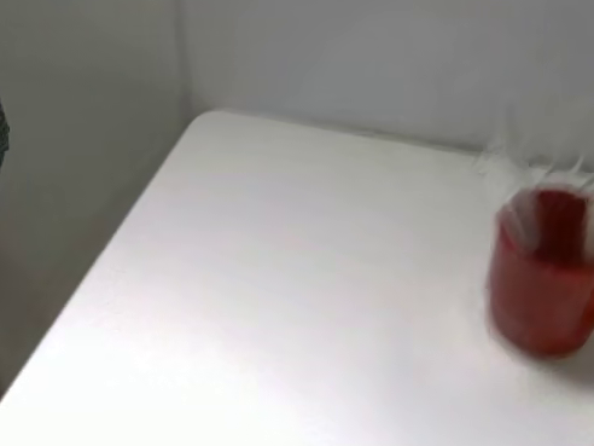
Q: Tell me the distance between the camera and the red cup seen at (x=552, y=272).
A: 48.1 centimeters
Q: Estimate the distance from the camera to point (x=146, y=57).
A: 74.8 centimeters
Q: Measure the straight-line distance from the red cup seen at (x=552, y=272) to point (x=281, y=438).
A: 19.8 centimeters
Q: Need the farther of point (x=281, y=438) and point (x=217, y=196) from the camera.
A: point (x=217, y=196)
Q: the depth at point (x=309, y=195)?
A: 67.9 centimeters
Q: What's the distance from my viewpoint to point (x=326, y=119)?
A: 73.6 centimeters
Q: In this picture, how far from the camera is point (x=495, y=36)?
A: 62.6 centimeters
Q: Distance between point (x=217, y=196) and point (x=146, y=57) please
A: 17.3 centimeters
